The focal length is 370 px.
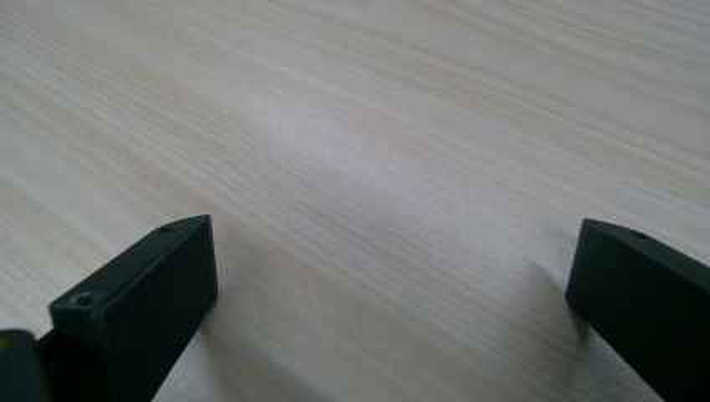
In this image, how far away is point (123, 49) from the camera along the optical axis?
0.140 metres

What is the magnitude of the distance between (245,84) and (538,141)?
10.4cm

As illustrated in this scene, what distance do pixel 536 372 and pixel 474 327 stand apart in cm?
1.8

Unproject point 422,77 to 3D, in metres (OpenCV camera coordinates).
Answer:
(0.025, -0.045, 0.134)

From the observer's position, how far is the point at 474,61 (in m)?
0.137

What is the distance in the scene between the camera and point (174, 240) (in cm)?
6.9

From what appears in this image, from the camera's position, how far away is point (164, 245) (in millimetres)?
67

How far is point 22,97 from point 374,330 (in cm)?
14.7

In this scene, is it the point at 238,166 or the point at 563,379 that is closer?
the point at 563,379

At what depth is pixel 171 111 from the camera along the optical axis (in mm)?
127

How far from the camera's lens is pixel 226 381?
9.0 cm

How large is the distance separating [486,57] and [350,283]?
0.100 meters

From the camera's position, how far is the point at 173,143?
12.1 cm

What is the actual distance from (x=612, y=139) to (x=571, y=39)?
1.90 inches

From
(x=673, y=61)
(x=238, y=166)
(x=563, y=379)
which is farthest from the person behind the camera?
(x=673, y=61)

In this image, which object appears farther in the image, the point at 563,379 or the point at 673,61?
the point at 673,61

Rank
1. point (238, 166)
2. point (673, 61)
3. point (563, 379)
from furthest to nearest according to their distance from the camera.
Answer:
1. point (673, 61)
2. point (238, 166)
3. point (563, 379)

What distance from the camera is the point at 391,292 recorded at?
0.100m

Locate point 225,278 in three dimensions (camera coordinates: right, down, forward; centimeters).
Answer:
(-3.6, 2.2, 10.1)

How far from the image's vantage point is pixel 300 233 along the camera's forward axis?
0.107 m

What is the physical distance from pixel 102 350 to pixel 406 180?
0.285 ft

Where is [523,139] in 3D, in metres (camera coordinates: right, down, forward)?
(0.057, -0.020, 0.122)

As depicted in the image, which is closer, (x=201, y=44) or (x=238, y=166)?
(x=238, y=166)
